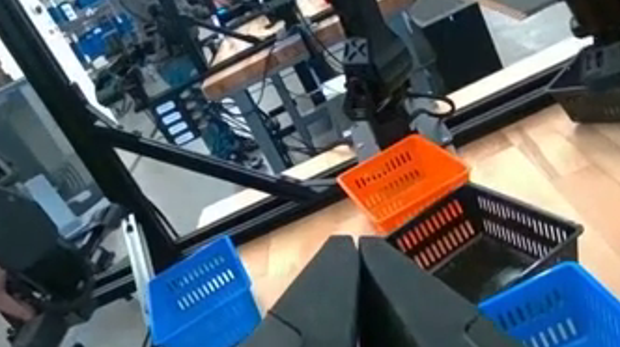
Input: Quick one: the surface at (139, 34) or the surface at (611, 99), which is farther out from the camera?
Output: the surface at (139, 34)
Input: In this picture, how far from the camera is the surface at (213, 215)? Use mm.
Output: 962 mm
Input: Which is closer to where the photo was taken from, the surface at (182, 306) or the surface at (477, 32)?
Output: the surface at (182, 306)
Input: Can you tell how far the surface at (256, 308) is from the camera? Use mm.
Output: 636 mm
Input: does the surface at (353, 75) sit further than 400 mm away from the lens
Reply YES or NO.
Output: YES
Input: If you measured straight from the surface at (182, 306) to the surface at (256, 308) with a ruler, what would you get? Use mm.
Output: 142 mm
